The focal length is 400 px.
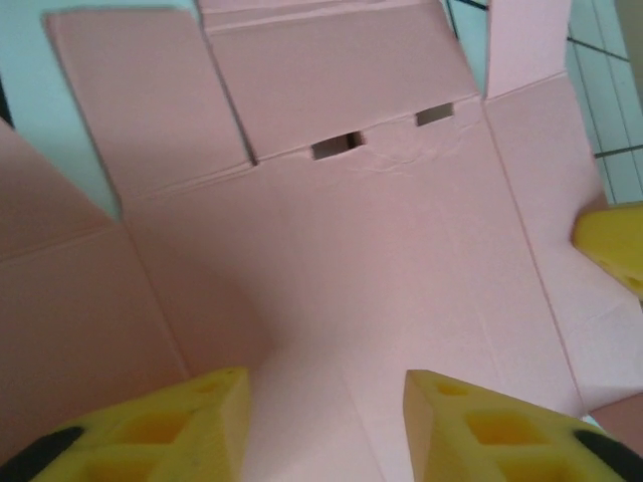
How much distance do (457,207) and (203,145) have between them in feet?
0.320

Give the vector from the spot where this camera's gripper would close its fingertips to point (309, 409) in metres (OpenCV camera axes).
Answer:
(-0.004, 0.013, 0.020)

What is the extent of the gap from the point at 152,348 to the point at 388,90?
0.116 meters

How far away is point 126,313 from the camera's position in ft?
0.292

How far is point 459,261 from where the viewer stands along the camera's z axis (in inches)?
6.03

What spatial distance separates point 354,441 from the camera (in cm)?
12.1

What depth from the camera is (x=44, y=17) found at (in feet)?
0.290

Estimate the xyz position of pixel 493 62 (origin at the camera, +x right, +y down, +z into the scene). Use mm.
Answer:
(67, -70, 153)

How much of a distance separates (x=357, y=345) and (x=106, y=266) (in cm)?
7.6

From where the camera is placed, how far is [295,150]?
0.123 meters

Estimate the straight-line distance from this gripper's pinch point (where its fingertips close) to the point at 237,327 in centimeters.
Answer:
2.8

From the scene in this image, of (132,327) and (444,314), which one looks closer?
(132,327)

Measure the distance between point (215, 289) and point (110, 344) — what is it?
0.088 ft

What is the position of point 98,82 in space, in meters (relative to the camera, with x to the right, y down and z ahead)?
(-0.052, -0.038, 0.093)

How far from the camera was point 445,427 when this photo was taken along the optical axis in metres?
0.065

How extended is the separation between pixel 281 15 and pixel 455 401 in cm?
12.2

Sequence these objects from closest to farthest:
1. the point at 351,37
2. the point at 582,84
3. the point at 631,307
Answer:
the point at 351,37, the point at 631,307, the point at 582,84

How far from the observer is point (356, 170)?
0.446 ft

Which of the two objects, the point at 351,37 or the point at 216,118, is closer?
the point at 216,118

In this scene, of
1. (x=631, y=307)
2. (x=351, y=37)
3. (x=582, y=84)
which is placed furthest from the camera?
(x=582, y=84)

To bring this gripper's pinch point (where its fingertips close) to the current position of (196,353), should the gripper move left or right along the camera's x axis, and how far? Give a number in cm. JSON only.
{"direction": "left", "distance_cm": 3.1}

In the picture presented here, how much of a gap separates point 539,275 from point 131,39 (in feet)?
0.542

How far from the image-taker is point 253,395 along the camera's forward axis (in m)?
0.104

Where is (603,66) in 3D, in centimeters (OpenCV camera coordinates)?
(27.5, -17.1, 38.2)

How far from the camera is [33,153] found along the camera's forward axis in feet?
0.273

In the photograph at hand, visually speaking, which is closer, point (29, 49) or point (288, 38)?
point (29, 49)

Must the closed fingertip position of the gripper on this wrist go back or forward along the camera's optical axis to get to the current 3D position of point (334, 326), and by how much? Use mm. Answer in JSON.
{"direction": "forward", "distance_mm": 29}
